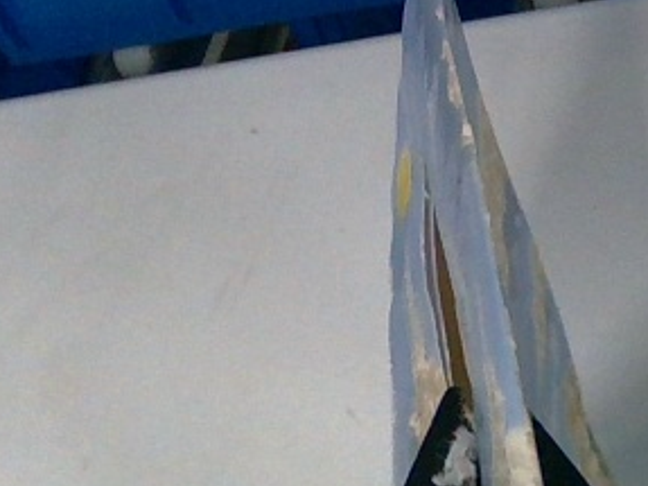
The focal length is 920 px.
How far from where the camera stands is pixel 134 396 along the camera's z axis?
0.317 meters

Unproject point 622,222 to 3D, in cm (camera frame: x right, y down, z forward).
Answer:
(9.3, -0.6, 27.9)

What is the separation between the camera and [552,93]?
1.023 feet

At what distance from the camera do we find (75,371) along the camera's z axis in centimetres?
33.2

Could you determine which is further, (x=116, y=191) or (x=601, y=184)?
(x=116, y=191)

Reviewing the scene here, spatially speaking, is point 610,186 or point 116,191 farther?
point 116,191

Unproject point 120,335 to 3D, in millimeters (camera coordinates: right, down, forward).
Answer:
(-71, 33, 332)

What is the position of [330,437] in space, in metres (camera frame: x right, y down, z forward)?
(0.003, 0.059, 0.282)

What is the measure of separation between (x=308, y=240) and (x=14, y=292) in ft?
0.401

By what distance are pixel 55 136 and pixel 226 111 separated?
0.082 metres

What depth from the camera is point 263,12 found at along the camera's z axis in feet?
1.452

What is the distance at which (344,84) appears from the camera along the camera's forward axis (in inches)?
13.77

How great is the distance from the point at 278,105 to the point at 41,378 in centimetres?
13.4

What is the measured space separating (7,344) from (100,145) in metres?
0.089

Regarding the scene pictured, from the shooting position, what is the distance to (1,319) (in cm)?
35.8

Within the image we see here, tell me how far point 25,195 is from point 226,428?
0.151m

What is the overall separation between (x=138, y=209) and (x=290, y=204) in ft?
0.213

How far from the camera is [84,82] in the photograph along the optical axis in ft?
1.675

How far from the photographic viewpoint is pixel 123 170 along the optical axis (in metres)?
0.373

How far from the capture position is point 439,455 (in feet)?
0.272
